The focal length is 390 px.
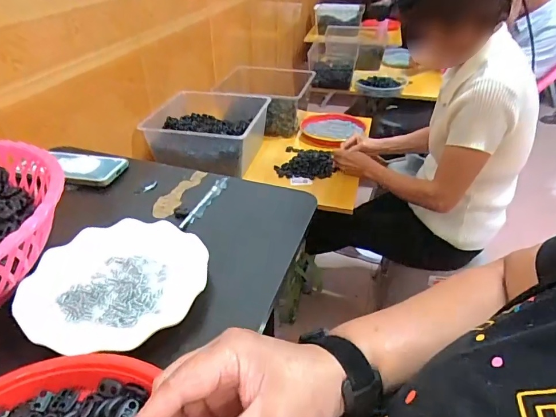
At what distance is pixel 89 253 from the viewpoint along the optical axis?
1.499ft

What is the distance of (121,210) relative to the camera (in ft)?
2.024

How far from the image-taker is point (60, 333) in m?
0.363

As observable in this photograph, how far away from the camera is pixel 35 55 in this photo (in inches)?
27.34

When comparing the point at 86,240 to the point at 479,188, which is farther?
the point at 479,188

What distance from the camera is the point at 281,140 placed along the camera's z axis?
1252 mm

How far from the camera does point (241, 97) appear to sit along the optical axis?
3.880 ft

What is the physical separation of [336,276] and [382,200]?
1.394ft

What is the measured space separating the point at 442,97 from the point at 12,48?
87.5 cm

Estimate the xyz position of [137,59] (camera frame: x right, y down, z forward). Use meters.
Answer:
(-0.361, -0.384, 1.003)

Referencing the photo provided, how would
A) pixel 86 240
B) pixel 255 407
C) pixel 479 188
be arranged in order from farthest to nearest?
pixel 479 188 → pixel 86 240 → pixel 255 407

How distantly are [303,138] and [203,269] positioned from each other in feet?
2.899

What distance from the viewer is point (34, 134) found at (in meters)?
0.706

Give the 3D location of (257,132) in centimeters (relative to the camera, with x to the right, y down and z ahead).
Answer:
(-6.9, -25.5, 130.9)

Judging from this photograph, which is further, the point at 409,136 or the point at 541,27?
the point at 541,27

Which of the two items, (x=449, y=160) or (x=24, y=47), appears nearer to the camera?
(x=24, y=47)

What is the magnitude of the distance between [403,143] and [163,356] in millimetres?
966

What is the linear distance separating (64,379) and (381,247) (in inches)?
37.11

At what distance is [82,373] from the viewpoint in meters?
0.331

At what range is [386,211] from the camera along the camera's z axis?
107.3 centimetres

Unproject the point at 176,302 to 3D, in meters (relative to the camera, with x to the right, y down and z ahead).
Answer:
(-0.103, 0.095, 0.397)

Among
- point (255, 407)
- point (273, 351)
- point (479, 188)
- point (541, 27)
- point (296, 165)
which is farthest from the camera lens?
point (541, 27)

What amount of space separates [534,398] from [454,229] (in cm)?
85.5
